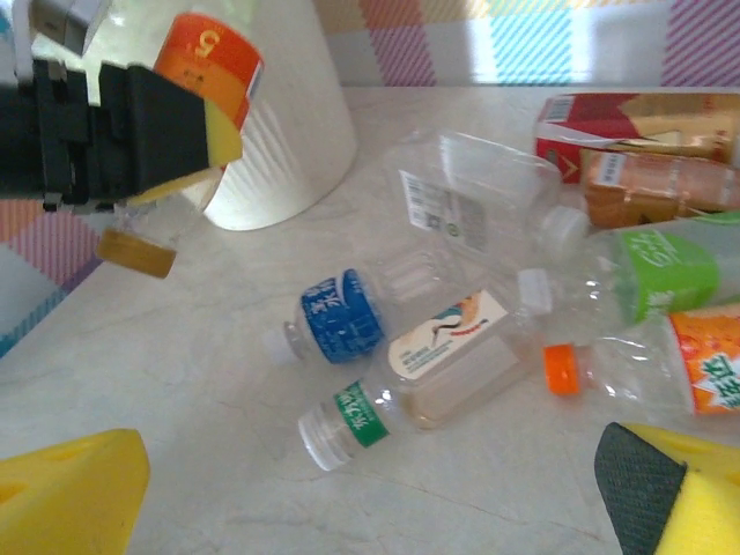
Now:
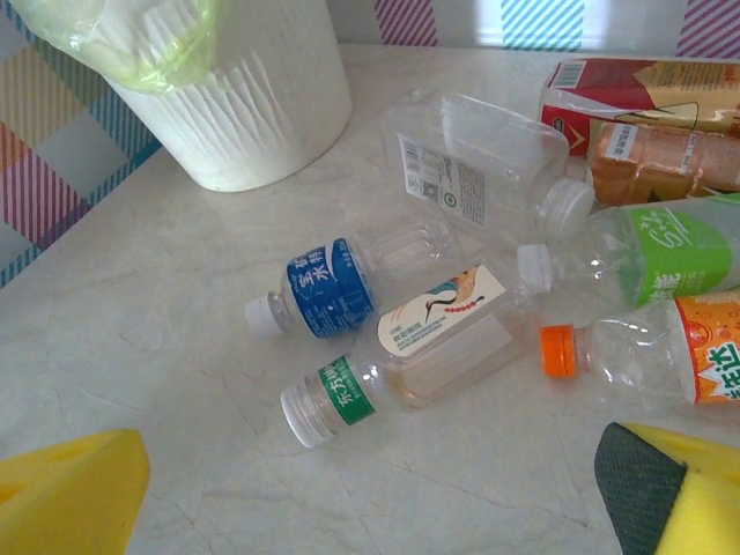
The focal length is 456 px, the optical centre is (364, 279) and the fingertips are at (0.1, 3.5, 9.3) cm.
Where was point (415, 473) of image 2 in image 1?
[430, 493]
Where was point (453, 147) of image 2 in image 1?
[453, 181]
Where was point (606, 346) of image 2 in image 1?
[606, 362]
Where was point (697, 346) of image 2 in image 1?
[690, 358]
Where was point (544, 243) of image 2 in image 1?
[542, 267]
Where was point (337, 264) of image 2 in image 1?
[347, 291]
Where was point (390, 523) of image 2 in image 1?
[408, 542]
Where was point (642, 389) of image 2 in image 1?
[643, 402]
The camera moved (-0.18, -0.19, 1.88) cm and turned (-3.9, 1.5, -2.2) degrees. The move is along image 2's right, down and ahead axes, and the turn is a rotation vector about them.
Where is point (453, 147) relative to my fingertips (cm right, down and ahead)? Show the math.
Same point in image 1: (453, 181)
Lens distortion: small
Without the rotation = (453, 181) rotated by (3.9, -1.5, 2.2) degrees = (446, 152)
Disparity in x = 446 - 453 = -7 px, too small to triangulate
Depth ≈ 31.8 cm
Right of the camera = (x - centre x) × depth / focal length = (453 - 364) × 31.8 / 456 = 6.2 cm
Down from the camera = (y - centre y) × depth / focal length = (147 - 279) × 31.8 / 456 = -9.2 cm
From the fingertips = (right, down, depth) - fingertips = (6.2, -9.2, 31.8) - (0.1, 3.5, 9.3) = (6.1, -12.7, 22.5) cm
Would closing now pinch that exact spot? no
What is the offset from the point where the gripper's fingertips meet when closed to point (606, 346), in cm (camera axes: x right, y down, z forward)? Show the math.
Same point in image 1: (606, 362)
Lens distortion: small
Without the rotation = (606, 362) rotated by (3.9, -1.5, 2.2) degrees = (586, 338)
Disparity in x = 586 - 606 = -20 px
Pixels from centre = 586 - 364 = 222 px
Depth = (focal length × move right - pixels from centre × move ahead) / disparity = (456 × (-0.18) - 222 × 1.88) / (-20) = (-82.08 - 417.36) / (-20) = -499.44 / (-20) = 25.0 cm
Right of the camera = (x - centre x) × depth / focal length = (606 - 364) × 25.0 / 456 = 13.3 cm
Down from the camera = (y - centre y) × depth / focal length = (346 - 279) × 25.0 / 456 = 3.7 cm
From the fingertips = (right, down, depth) - fingertips = (13.3, 3.7, 25.0) - (0.1, 3.5, 9.3) = (13.2, 0.2, 15.7) cm
Would closing now pinch that exact spot? no
